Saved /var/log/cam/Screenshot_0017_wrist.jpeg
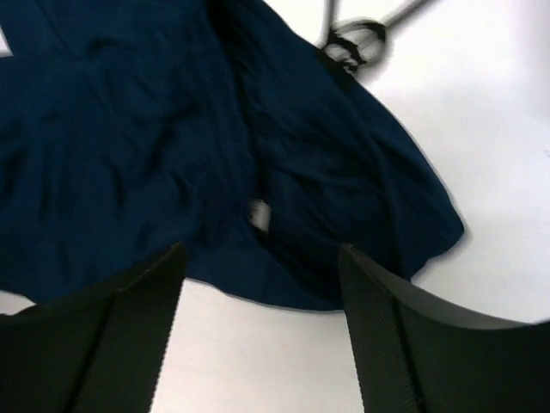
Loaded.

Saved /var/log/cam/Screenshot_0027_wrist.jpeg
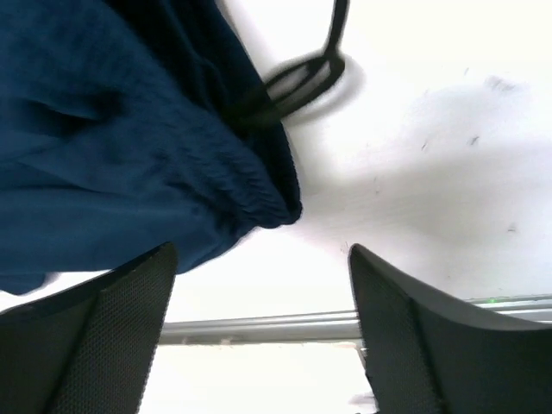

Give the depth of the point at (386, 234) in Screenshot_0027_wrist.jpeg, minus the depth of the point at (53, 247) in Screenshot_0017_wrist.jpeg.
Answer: -0.140 m.
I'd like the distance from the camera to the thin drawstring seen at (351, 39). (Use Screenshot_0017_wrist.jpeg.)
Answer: 0.253 m.
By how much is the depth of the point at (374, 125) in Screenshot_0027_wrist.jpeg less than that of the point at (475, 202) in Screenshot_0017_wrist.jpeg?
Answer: 0.088 m.
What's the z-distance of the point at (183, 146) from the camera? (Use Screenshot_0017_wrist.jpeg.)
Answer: 0.293 m.
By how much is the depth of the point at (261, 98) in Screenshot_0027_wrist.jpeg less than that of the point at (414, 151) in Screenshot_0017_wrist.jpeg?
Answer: 0.078 m.
